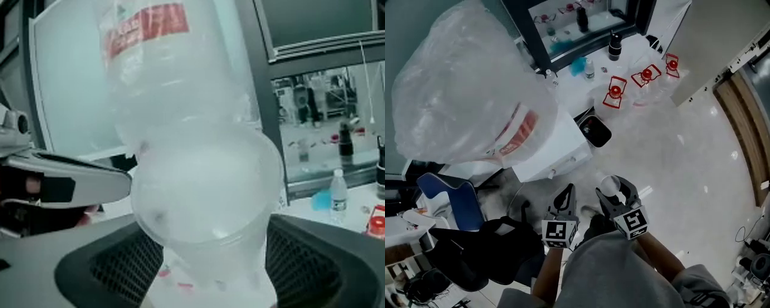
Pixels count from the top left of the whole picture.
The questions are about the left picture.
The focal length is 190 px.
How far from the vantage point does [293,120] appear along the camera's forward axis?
1.083 metres

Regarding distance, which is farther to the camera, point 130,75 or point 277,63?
point 277,63

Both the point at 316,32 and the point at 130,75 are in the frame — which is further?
the point at 316,32

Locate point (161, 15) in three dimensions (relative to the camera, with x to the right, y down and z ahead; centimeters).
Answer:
(-5.6, -22.1, 26.0)

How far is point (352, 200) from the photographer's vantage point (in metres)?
0.702

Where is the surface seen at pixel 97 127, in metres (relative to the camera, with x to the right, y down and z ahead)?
(-0.639, -0.163, 1.219)

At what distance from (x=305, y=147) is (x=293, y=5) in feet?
2.872

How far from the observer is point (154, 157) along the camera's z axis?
93 millimetres

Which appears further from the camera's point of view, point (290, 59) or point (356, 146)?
point (356, 146)

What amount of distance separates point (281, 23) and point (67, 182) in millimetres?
1119

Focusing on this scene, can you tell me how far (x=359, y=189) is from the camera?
741 mm

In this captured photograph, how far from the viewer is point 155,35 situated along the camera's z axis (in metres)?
0.269

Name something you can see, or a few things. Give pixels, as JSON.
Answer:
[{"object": "cup", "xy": [205, 185]}]

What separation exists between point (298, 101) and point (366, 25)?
2.073 ft

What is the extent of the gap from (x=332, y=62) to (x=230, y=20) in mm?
521

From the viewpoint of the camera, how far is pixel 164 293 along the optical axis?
0.391 metres

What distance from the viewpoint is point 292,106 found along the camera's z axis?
1.056m

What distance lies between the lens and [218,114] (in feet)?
1.116
